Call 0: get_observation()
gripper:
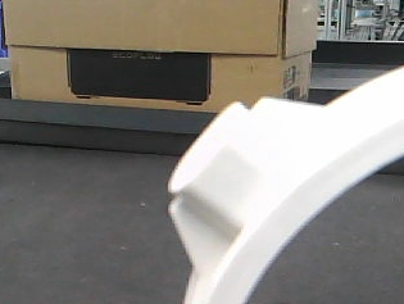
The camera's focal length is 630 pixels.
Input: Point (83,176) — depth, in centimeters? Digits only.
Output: 93.7
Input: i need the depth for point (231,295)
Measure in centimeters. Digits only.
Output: 8.6
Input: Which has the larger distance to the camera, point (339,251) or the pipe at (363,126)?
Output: point (339,251)
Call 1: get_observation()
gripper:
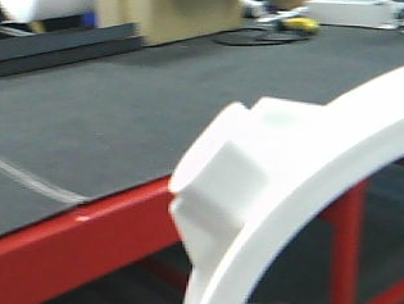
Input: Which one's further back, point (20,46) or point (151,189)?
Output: point (20,46)
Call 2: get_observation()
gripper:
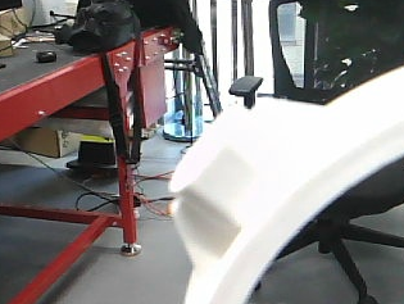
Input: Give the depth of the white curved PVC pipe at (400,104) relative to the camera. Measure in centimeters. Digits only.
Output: 8.1
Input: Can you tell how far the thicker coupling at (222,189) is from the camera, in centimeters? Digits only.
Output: 8.7
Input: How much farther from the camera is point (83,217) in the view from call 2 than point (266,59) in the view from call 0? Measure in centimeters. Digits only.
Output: 139.9
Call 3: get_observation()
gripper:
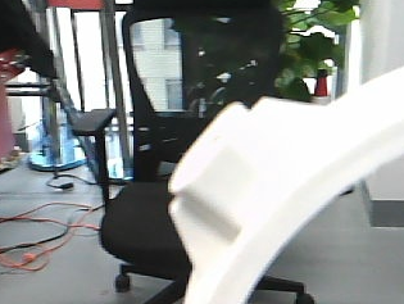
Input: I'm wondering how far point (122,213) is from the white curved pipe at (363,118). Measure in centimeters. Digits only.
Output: 165.6
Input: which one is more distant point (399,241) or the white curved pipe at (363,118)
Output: point (399,241)
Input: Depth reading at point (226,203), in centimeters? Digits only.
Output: 8.5
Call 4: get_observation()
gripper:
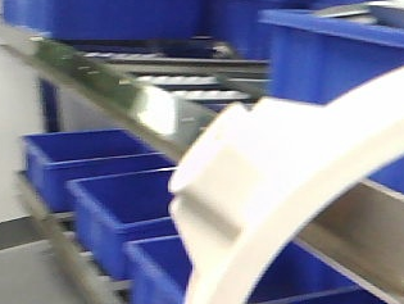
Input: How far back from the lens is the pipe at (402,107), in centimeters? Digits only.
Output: 8.2
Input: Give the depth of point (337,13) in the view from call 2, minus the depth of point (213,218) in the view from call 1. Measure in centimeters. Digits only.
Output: 202.4
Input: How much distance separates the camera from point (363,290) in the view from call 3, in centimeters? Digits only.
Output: 200.1
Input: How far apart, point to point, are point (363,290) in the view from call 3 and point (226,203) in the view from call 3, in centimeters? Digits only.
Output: 202.8
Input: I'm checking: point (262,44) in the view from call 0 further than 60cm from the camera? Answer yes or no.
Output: Yes
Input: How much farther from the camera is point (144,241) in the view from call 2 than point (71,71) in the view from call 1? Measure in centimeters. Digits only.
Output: 87.8
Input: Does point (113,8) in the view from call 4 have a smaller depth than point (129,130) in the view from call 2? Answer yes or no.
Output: Yes
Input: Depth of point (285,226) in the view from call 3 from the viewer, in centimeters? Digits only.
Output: 8.0
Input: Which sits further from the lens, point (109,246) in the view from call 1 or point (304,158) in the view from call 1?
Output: point (109,246) in the view from call 1
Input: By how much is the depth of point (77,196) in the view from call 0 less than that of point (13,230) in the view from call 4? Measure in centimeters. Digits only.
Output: 152.8
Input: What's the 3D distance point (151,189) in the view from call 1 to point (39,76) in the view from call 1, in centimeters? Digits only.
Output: 74.0
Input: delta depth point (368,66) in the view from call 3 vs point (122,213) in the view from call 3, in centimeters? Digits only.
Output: 74.6
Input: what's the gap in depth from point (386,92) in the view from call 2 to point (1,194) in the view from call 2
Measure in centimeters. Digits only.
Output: 277.7
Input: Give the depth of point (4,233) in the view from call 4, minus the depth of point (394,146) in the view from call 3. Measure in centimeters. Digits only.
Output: 233.5
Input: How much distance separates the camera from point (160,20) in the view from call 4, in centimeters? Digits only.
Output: 155.9
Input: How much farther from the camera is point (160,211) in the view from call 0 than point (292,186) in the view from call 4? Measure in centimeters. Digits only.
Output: 73.4
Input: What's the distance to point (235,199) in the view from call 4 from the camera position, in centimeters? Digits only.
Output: 8.8
